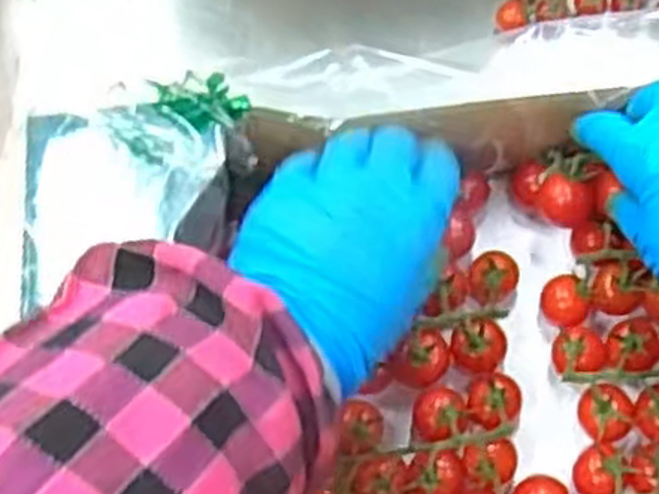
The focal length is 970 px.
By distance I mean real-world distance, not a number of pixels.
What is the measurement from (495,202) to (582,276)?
0.226 ft

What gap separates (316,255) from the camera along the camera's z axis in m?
0.368

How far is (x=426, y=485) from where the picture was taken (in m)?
0.425

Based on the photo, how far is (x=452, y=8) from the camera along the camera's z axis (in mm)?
682

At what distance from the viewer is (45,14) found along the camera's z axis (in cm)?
71.9

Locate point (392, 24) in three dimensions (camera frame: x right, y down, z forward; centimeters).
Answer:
(4.6, -15.5, 68.3)

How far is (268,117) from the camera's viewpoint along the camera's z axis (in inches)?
17.22

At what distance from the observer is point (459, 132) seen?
0.444 metres

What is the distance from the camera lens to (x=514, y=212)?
0.486 meters

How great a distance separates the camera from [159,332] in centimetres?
32.0

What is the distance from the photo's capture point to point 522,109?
17.31 inches

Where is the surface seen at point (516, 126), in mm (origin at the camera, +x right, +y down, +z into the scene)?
(87, -57, 446)

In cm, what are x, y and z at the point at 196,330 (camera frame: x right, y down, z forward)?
(-3.9, 2.6, 32.6)
